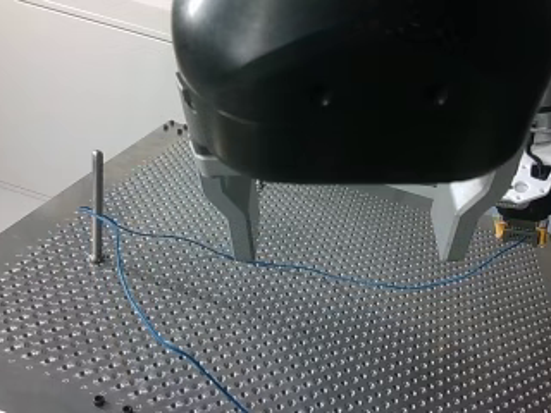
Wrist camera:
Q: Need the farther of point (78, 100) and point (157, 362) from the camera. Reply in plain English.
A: Point (78, 100) is the farther one.
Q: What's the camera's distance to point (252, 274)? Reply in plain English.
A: Somewhere near 73.0 cm.
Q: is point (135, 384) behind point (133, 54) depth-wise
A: no
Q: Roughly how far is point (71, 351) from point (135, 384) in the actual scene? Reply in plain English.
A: It's about 8.1 cm.
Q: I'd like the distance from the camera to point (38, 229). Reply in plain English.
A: Somewhere near 73.3 cm.
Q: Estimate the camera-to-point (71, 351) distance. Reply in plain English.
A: It's roughly 56.5 cm from the lens.
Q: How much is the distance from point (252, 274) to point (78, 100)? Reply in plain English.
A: I'd say 122.3 cm.
